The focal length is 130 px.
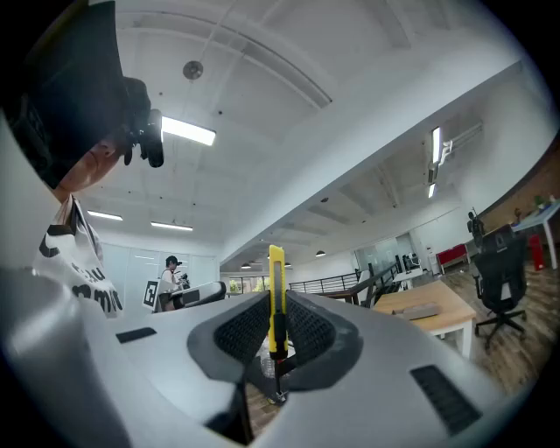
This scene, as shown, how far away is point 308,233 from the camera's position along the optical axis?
697.6cm

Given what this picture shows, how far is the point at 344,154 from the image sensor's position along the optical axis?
132.7 centimetres

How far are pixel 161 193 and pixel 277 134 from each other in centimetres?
370.1

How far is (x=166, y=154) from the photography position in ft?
6.94

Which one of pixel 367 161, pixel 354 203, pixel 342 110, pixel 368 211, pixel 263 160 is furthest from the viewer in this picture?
pixel 368 211

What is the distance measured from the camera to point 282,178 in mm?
2300

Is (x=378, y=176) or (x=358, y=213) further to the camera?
(x=358, y=213)

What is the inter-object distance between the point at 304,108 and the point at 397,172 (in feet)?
11.56

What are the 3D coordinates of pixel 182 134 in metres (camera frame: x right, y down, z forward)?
(-1.160, -1.096, 1.184)

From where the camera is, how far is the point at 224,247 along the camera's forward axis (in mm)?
4704

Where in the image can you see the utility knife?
(276,297)

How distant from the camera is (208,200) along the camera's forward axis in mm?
3862

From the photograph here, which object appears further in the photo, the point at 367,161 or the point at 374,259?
the point at 374,259

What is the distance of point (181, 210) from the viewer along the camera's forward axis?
4.01 m

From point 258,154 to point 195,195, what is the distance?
2334 millimetres

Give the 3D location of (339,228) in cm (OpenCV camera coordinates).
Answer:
(355.4, 17.8, 738.5)

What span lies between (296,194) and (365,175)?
2917 millimetres

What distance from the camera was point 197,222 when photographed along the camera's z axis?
15.912 ft
